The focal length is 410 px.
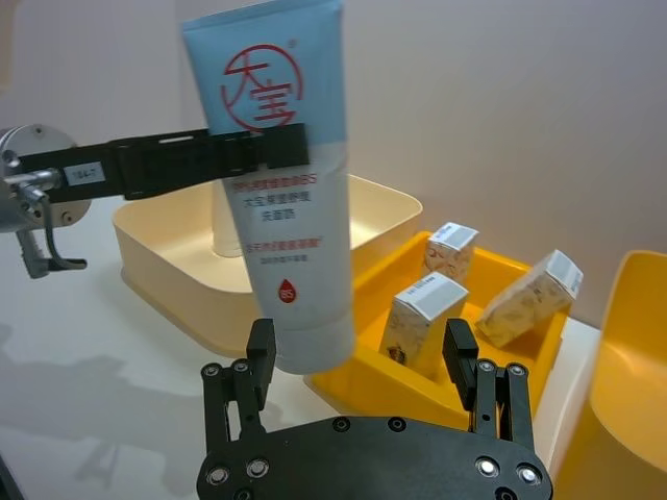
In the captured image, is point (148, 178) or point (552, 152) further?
point (552, 152)

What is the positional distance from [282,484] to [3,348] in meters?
0.397

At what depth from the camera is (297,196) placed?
0.618 ft

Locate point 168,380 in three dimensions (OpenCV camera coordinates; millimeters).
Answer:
(-145, 114, 355)

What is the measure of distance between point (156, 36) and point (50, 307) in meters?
0.549

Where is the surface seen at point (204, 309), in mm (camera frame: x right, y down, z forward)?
(-117, 54, 368)

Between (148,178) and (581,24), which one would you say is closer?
(148,178)

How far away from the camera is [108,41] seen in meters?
0.675

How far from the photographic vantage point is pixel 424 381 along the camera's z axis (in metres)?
0.283

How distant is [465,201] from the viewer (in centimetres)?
54.1

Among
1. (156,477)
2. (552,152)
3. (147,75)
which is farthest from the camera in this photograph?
(147,75)

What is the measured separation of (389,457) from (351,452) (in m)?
0.010

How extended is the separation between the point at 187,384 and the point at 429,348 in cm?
20.9

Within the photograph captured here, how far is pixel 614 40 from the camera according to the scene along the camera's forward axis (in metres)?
0.389

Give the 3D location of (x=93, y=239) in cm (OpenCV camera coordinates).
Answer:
(-32.3, -1.4, 54.3)

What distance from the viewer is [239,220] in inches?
7.87

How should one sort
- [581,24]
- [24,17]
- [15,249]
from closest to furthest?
[581,24] → [15,249] → [24,17]

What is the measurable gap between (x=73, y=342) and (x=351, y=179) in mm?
425

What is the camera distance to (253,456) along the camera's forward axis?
0.113 metres

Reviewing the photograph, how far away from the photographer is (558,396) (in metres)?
0.381

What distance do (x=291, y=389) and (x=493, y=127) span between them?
374mm

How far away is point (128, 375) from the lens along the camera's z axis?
14.07 inches

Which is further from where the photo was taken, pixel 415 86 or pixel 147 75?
pixel 147 75
